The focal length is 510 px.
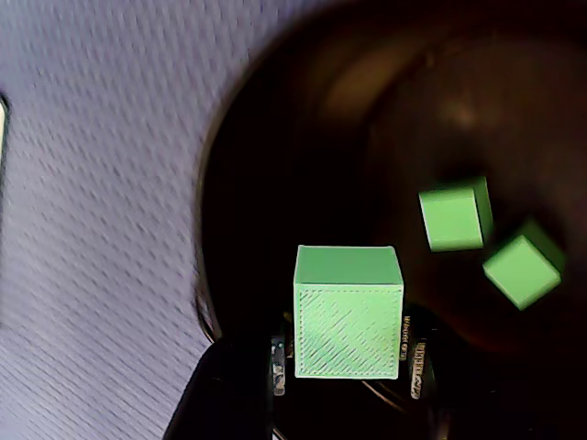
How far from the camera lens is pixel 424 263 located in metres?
0.208

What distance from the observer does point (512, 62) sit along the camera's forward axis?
170mm

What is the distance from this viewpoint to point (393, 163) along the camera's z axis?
19.8cm

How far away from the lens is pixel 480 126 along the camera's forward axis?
0.603ft

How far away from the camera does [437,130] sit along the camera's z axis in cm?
19.0

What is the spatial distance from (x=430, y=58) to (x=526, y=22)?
1.61 inches

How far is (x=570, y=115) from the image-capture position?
0.167 meters

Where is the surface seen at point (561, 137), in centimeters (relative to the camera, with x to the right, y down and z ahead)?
(8.8, -3.0, 17.1)

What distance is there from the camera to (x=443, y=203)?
0.179 metres

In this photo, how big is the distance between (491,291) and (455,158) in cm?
5.8

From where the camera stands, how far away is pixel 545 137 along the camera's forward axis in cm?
17.4

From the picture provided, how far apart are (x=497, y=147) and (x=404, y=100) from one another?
0.132ft

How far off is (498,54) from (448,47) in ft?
0.064

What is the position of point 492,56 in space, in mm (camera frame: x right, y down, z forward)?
(61, -61, 173)

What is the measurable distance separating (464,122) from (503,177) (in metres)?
0.026

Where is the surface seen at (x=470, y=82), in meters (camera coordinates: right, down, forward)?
(0.054, -0.051, 0.180)

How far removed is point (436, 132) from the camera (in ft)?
0.626

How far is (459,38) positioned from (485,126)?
0.036 meters
